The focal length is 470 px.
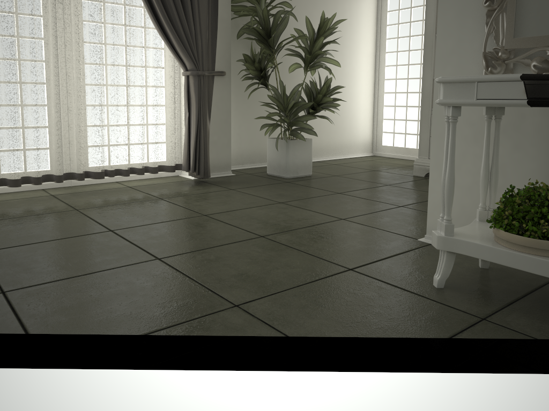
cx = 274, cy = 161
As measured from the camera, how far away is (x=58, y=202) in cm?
328

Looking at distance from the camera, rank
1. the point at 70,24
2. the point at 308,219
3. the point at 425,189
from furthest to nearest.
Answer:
the point at 425,189, the point at 70,24, the point at 308,219

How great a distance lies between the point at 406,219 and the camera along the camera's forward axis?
2.89m

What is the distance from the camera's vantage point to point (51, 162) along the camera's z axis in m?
3.50

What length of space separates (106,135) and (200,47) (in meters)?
1.03

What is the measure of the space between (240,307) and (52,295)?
0.70 meters

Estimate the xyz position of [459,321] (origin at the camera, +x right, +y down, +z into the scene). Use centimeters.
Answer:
(60, 53, 155)

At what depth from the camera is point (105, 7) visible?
3628 mm

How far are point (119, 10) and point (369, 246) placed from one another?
105 inches

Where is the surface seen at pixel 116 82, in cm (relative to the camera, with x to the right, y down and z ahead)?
(-125, -62, 372)

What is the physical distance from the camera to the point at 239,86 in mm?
4858

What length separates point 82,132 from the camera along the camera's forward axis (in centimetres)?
353

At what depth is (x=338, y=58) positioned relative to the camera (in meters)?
5.71

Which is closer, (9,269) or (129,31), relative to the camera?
(9,269)

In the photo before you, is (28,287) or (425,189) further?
(425,189)

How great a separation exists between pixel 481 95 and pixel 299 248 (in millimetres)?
1109

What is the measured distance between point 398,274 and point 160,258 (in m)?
1.04

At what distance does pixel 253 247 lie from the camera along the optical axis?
230 cm

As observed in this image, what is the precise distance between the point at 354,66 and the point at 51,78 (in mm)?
3649

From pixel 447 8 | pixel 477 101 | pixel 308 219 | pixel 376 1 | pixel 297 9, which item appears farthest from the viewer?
pixel 376 1

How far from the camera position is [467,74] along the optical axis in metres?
2.21

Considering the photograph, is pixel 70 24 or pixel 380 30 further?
pixel 380 30

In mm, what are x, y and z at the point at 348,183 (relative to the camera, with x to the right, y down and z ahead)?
(641, 200, 4114)
